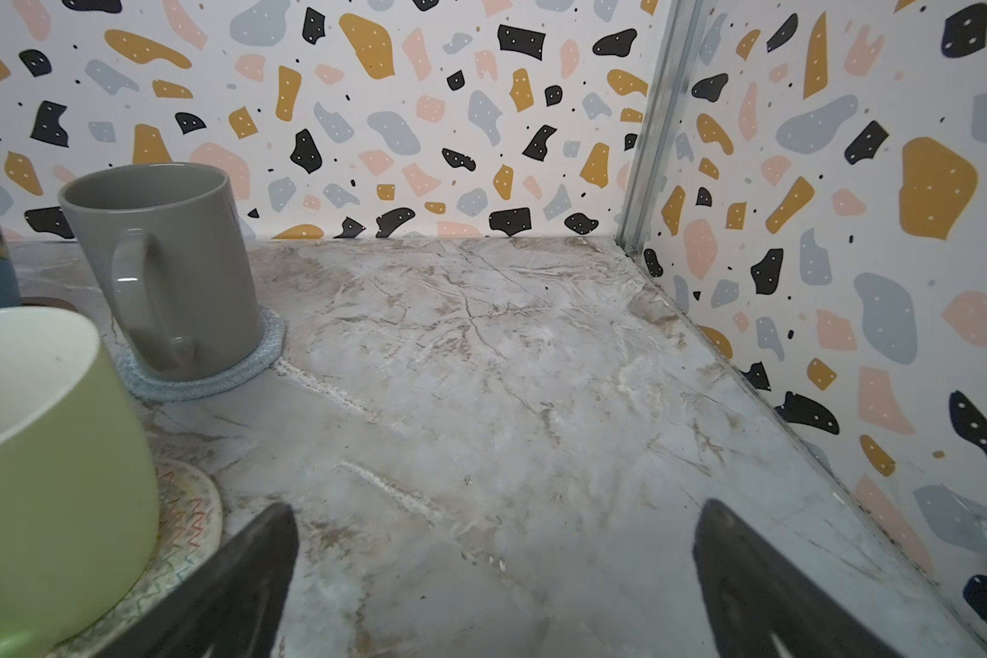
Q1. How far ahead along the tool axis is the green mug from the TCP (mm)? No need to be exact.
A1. It's 24mm.

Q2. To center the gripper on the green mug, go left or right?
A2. Pretty sure it's left.

